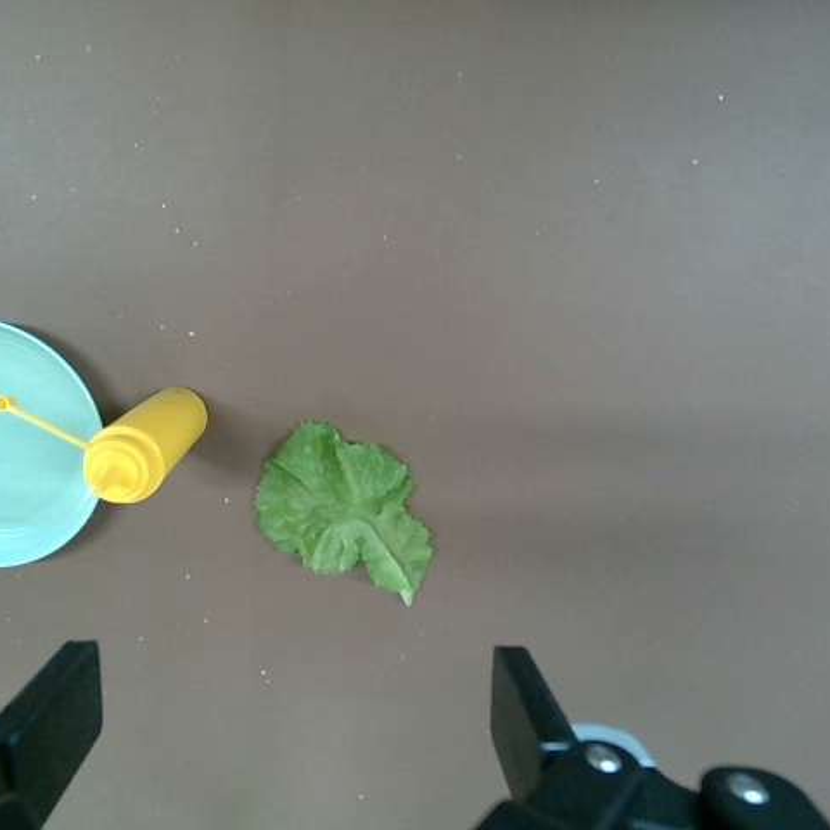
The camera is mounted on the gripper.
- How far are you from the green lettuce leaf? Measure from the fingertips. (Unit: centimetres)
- Around 37.0 cm
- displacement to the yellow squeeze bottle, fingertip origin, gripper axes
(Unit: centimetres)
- Left by 11.0 cm; up by 1.4 cm; forward by 22.3 cm
